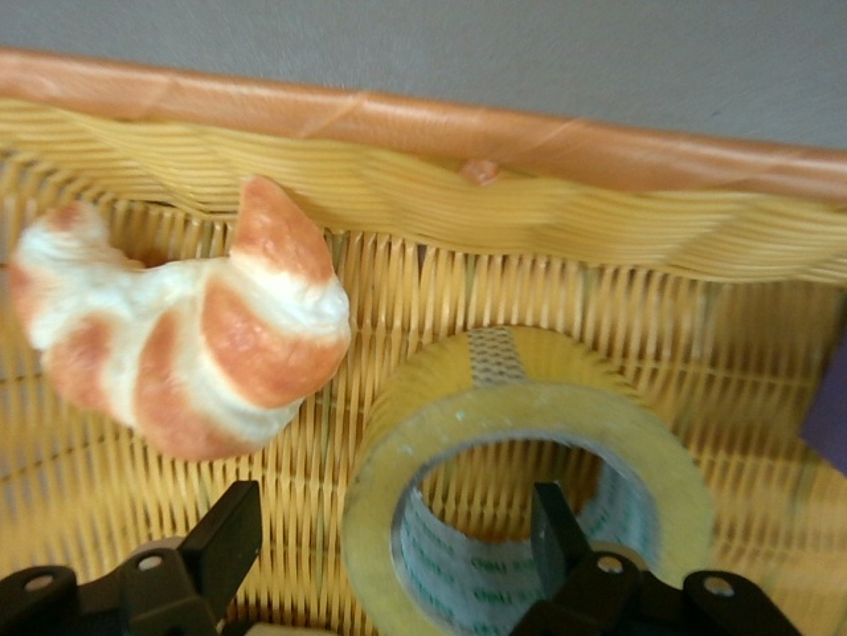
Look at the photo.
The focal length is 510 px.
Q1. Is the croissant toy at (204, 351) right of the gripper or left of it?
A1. From what I can see, left.

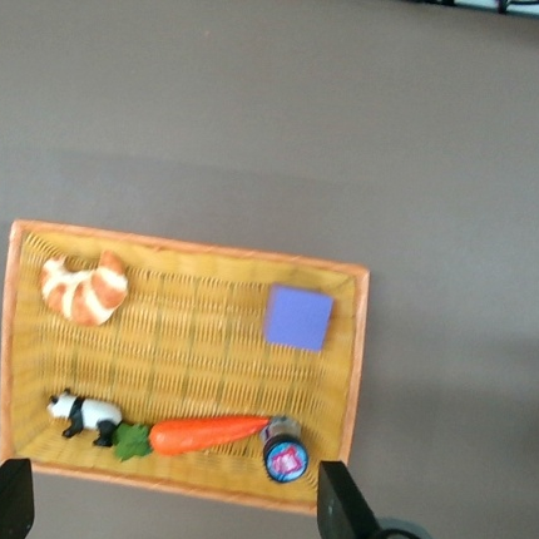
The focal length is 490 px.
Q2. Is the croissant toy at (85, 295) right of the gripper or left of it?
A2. From what I can see, left.

